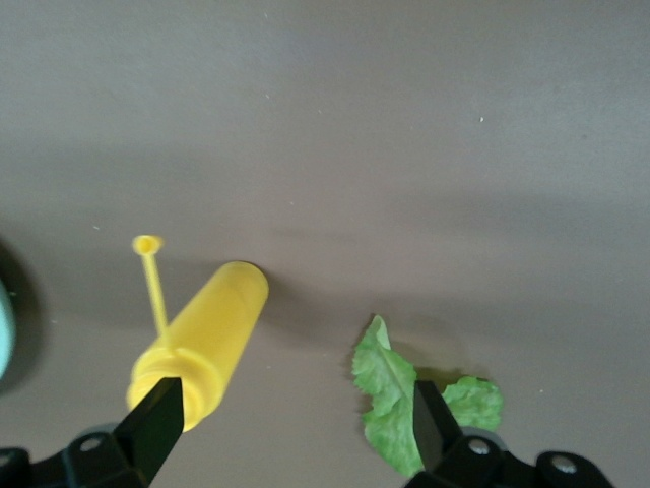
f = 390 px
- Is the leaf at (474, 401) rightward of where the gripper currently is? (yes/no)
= Yes.
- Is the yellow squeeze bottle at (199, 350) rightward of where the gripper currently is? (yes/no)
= No.
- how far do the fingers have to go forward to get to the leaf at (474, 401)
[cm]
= 17
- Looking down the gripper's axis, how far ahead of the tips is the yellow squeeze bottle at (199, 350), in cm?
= 4
